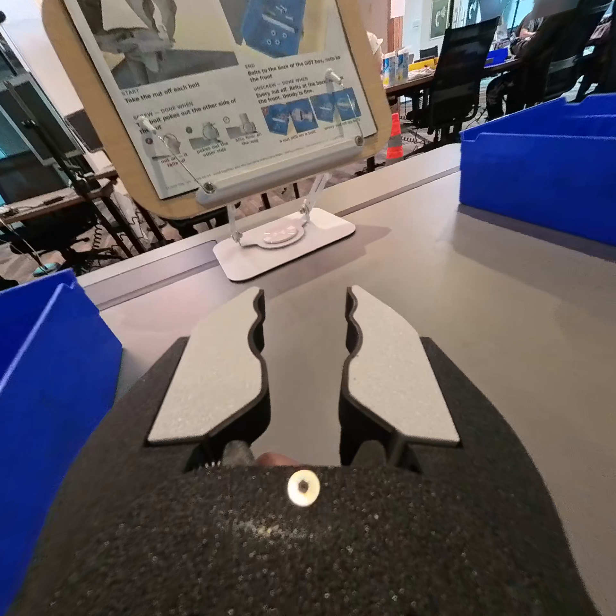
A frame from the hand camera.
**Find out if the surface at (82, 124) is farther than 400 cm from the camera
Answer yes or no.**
no

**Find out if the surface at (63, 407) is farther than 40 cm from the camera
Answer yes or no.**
no

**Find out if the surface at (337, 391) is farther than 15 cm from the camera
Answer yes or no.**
yes

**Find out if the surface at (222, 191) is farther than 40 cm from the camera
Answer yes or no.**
no

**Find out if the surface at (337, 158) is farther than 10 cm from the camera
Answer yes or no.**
yes

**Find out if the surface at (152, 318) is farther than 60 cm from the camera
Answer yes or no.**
no

